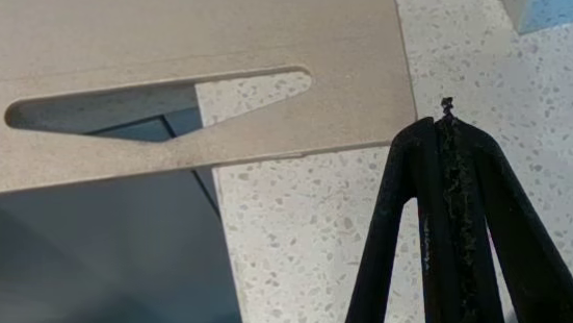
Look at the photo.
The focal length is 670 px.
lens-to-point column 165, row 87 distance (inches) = 14
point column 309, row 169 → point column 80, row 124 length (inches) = 5
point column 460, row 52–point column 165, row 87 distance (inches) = 6
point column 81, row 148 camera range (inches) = 14
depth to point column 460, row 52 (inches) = 13
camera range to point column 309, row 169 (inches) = 13
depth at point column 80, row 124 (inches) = 14
